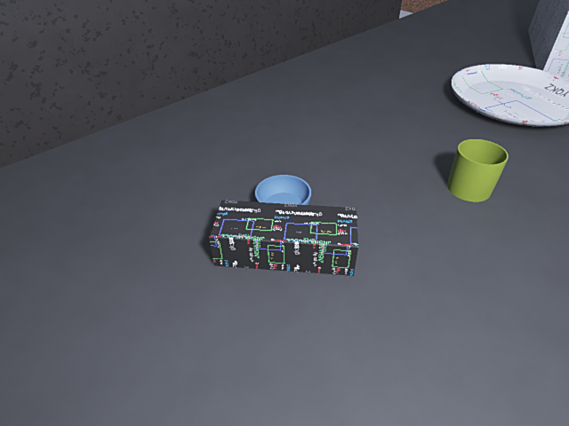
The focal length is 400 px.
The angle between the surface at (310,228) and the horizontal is 0 degrees.
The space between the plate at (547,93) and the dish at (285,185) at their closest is 25.8 cm.
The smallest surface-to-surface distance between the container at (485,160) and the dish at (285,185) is 14.1 cm.
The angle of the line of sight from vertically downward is 48 degrees.
